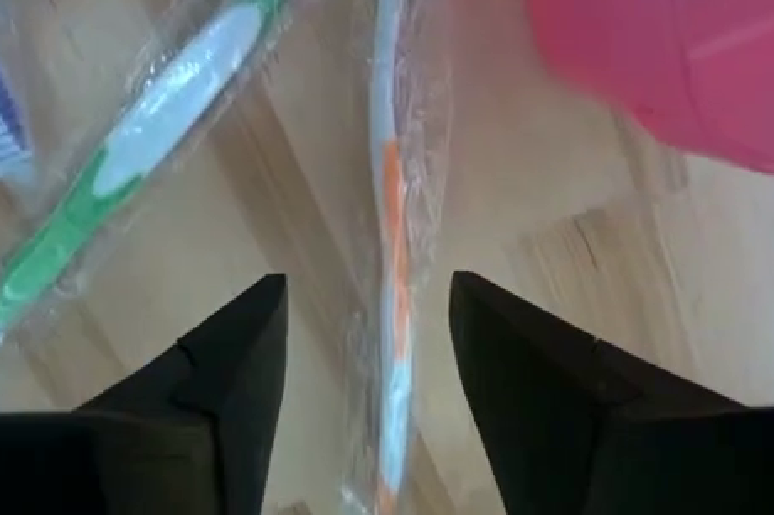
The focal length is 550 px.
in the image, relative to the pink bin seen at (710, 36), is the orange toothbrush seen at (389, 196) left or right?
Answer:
left
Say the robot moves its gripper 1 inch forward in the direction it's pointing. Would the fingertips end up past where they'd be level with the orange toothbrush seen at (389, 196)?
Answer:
No.
